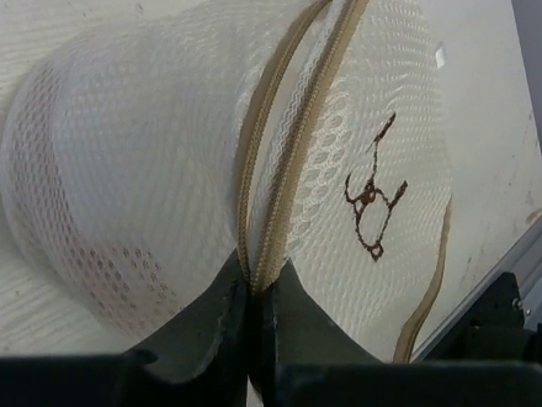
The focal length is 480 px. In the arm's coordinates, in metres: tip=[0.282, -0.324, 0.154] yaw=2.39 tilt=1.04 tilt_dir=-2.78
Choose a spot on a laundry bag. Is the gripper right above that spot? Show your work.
Laundry bag: at (264, 122)
Where the gripper would land: (119, 223)
Gap right in the picture ≈ -0.016 m (measured parallel to the ground, though from here the point appears right of the landing spot)
Gap up in the picture ≈ 0.034 m
Picture right, in the arm's axes = (cos(yaw), sin(yaw)) = (cos(2.39), sin(2.39)) = (-0.731, 0.683)
Picture up, in the arm's axes = (-sin(yaw), cos(yaw)) = (-0.683, -0.731)
Move = gap right × picture right + gap up × picture up = -0.016 × (-0.731, 0.683) + 0.034 × (-0.683, -0.731) = (-0.012, -0.036) m
Goal = tip + move = (0.282, -0.324) + (-0.012, -0.036) = (0.270, -0.360) m
Length of the move = √((-0.012)² + (-0.036)²) = 0.038 m
Lined up (within 0.02 m)? 0.038 ≥ 0.02, so no
